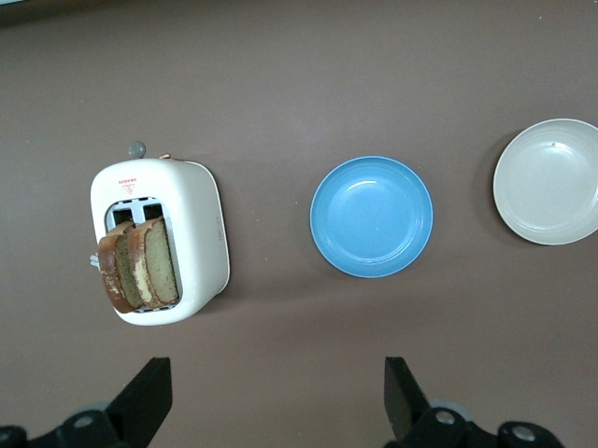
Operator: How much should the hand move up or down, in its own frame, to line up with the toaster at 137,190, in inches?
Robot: The gripper should go 3.3 inches up.
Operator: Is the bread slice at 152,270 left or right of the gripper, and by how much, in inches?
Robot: Looks like 6.5 inches left.
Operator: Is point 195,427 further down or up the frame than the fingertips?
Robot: In the frame, point 195,427 appears further down.
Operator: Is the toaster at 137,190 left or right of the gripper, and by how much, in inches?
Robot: Looks like 7.9 inches left.
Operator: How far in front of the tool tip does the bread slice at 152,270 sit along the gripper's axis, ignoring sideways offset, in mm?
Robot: 260 millimeters.
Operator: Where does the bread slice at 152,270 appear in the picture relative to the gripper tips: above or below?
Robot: In the picture, the bread slice at 152,270 is above the gripper tips.
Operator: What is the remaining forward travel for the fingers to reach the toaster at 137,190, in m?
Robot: Close to 0.306 meters.
